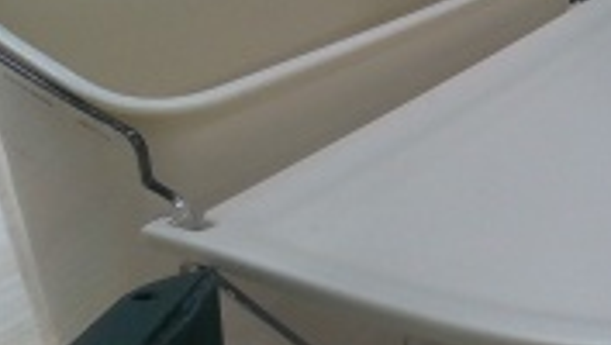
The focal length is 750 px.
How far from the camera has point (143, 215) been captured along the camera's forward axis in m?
0.111

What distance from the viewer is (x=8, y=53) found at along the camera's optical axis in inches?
4.70

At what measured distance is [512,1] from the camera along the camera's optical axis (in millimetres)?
169

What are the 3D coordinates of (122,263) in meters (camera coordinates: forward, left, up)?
(0.126, 0.029, -0.015)

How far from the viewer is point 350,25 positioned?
0.771 ft

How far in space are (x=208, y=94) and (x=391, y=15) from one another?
0.454 ft

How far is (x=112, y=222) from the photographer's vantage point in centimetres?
12.2

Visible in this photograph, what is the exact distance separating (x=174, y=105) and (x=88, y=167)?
0.018m

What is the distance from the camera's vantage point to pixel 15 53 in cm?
11.8

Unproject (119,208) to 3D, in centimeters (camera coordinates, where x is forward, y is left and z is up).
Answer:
(11.7, 2.7, -0.6)

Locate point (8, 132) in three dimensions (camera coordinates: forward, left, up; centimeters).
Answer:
(12.9, 4.6, 0.6)

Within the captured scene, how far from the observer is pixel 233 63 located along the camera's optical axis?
0.686 feet

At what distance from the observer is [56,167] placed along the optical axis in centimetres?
12.3

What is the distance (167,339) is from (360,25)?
0.562 feet

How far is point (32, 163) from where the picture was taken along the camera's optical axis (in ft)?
0.421
